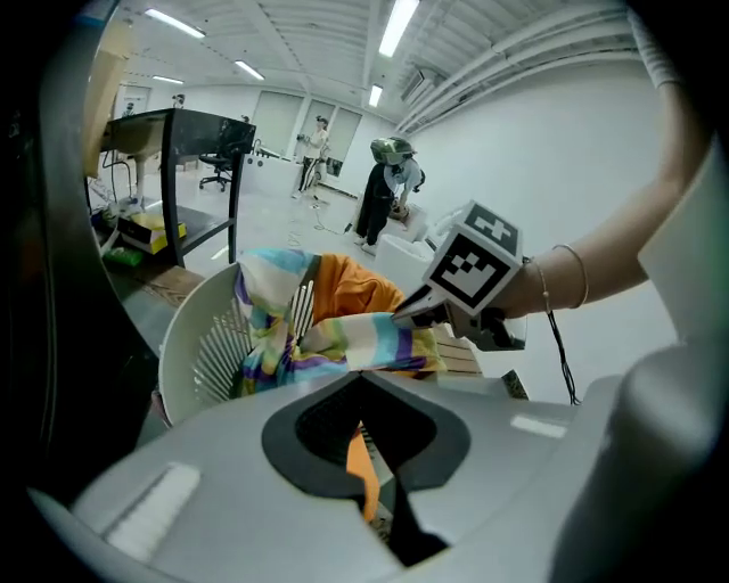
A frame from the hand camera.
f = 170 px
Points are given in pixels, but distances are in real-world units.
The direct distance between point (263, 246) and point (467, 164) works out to 2.37 meters.
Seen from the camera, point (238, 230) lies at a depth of 1.38 meters.
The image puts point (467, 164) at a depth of 1.57 meters.
